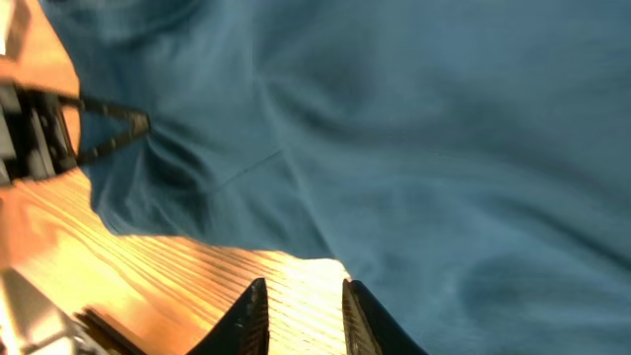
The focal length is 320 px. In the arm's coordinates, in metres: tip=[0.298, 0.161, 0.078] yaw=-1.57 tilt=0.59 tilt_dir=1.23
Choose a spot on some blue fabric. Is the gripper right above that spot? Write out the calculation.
Blue fabric: pixel (390, 134)
Going straight down, the gripper lands at: (404, 208)
Gap right in the image ~ -0.010 m
Gap up in the image ~ 0.038 m
Image right, in the arm's axes = (cos(yaw), sin(yaw)) = (cos(-1.57), sin(-1.57)) = (0.001, -1.000)
Image up, in the arm's axes = (-sin(yaw), cos(yaw)) = (1.000, 0.001)
Move = gap right * image right + gap up * image up = -0.010 * (0.001, -1.000) + 0.038 * (1.000, 0.001) = (0.038, 0.010) m
Target = tip + move = (0.298, 0.161) + (0.038, 0.010) = (0.336, 0.171) m
Distance to move = sqrt(0.038**2 + 0.010**2) = 0.039 m
Lined up (within 0.02 m)? 0.039 >= 0.02, so no
